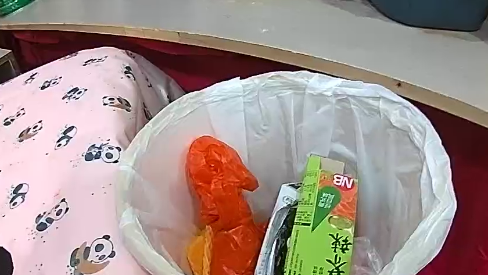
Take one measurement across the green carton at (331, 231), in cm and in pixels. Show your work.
True span ~ 5.5 cm
Edges: (292, 226), (354, 234)
Span in pixels = sqrt((354 - 292)**2 + (234 - 226)**2) = 63 px
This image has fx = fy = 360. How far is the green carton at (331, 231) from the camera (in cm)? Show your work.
Depth = focal length * true span / span in pixels = 360 * 5.5 / 63 = 31.4 cm
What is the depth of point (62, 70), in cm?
46.1
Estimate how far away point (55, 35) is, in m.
0.66
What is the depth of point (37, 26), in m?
0.62
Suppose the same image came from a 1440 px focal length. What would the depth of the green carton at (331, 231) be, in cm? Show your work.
Depth = focal length * true span / span in pixels = 1440 * 5.5 / 63 = 125.7 cm
